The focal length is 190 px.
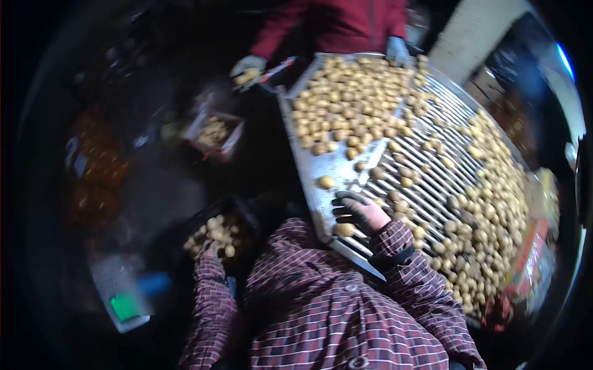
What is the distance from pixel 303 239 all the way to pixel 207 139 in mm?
735

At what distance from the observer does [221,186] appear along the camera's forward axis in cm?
116.0

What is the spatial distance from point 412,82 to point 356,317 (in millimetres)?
907

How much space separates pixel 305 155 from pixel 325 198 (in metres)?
0.152

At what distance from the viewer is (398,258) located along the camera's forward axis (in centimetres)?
32.9

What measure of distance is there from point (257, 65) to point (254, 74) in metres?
0.042

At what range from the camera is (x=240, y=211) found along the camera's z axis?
0.686 meters

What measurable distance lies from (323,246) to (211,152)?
709 mm

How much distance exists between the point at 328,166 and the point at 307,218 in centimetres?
18.3

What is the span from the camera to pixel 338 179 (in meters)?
0.600

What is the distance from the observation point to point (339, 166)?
2.002ft

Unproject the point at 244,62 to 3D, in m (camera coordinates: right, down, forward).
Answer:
(-0.229, -0.465, 0.612)

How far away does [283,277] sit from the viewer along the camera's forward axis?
410 millimetres

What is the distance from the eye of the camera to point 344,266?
1.396ft

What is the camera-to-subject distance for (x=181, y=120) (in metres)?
1.340

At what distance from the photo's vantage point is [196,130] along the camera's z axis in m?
0.867

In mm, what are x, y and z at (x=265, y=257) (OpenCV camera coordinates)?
(-104, 211, 489)

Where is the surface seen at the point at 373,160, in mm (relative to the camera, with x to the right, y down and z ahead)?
(242, -71, 615)
